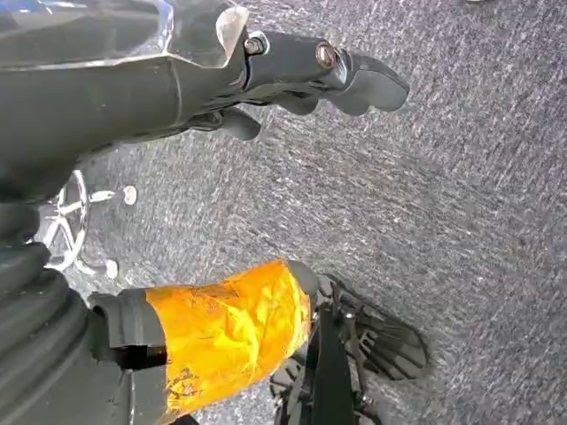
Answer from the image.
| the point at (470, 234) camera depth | 563 mm |
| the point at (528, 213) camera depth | 520 mm |
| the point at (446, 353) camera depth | 590 mm |
